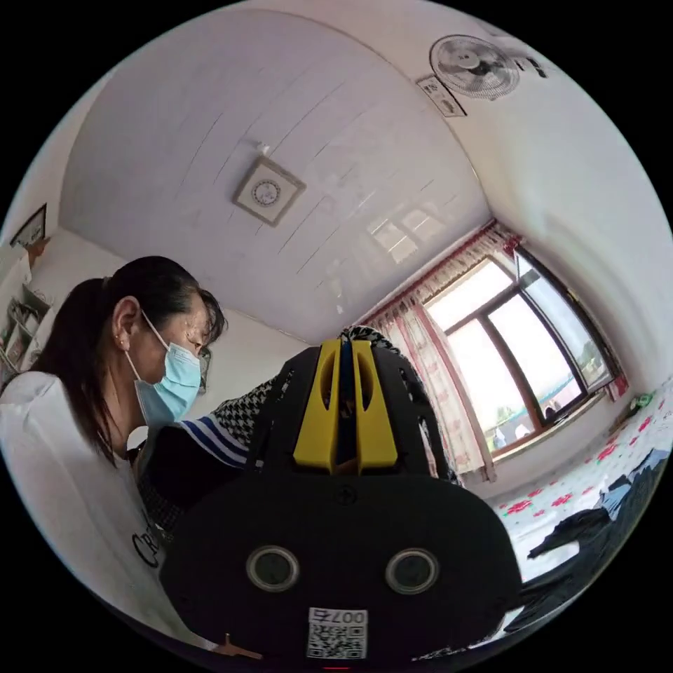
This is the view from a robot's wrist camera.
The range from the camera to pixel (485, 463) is 122.2 cm.
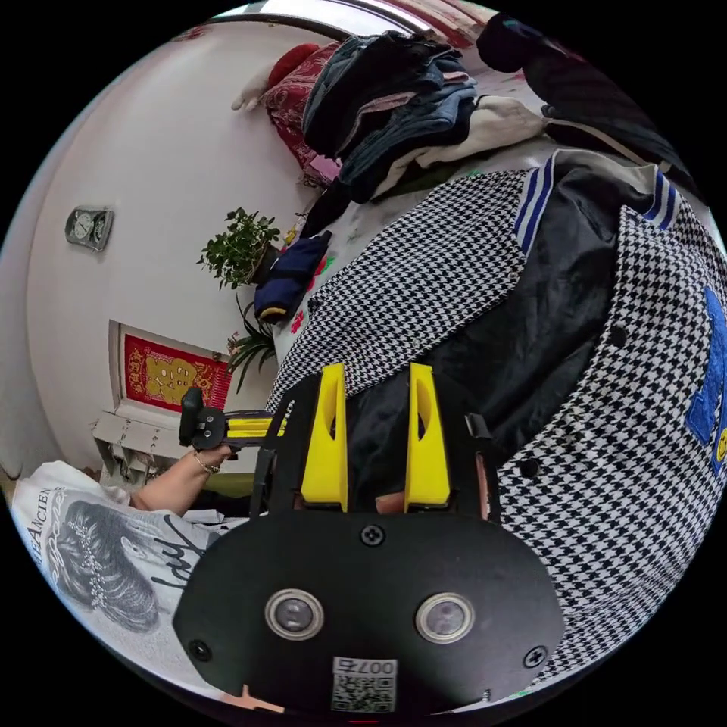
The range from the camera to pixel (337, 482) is 6.3 cm.
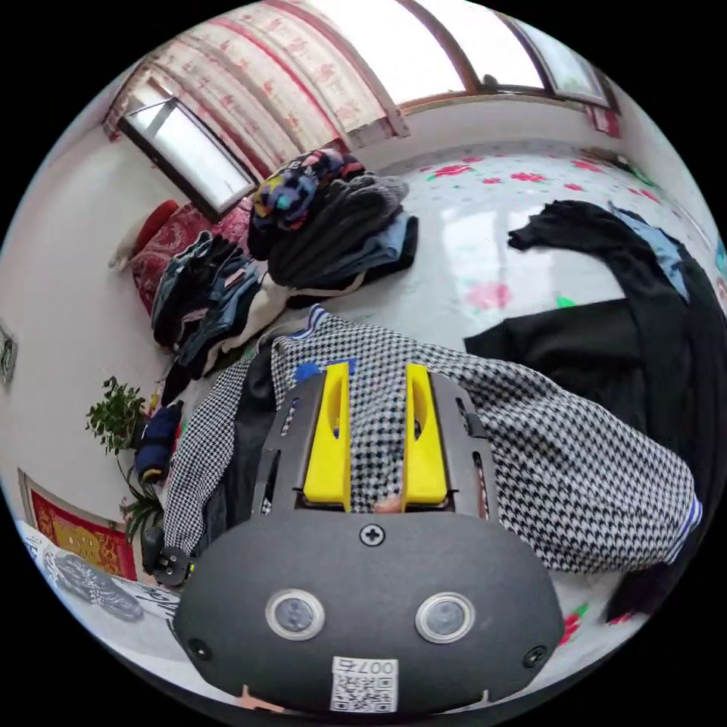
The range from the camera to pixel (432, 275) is 38.8 cm.
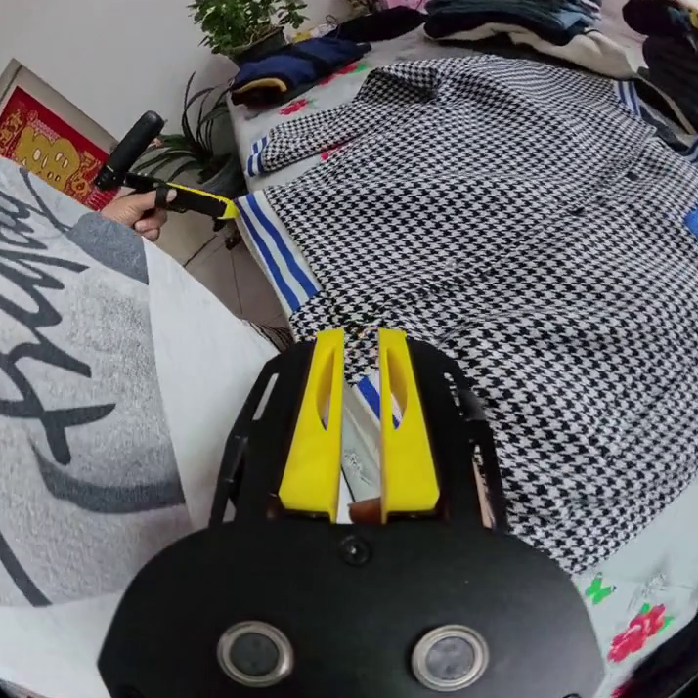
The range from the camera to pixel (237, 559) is 4.3 cm.
